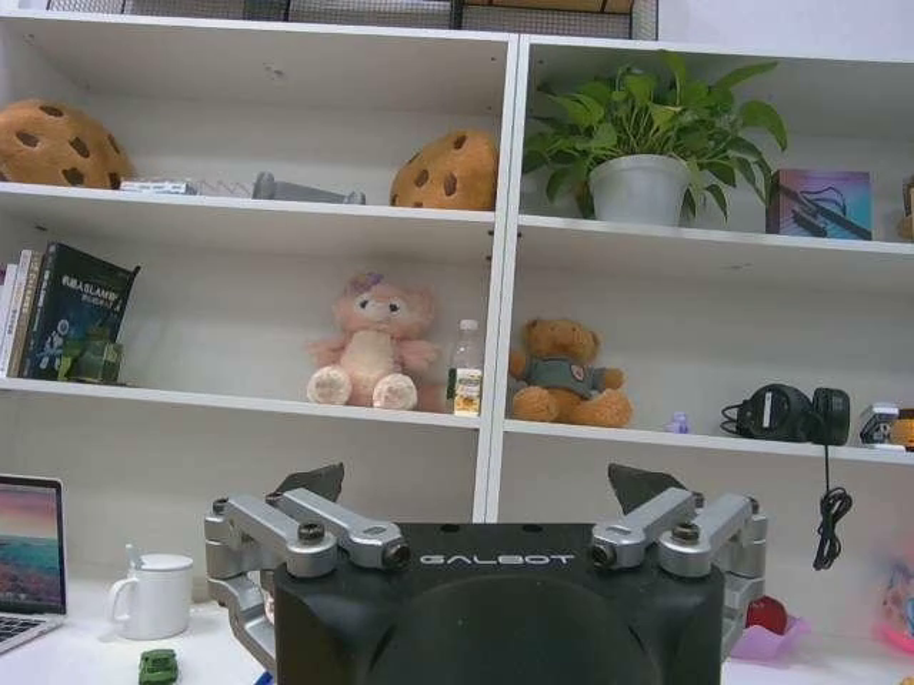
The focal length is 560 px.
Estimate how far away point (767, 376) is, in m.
1.12
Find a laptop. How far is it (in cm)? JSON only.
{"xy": [29, 551], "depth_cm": 76.7}
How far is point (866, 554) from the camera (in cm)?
106.5
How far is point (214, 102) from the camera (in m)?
1.25
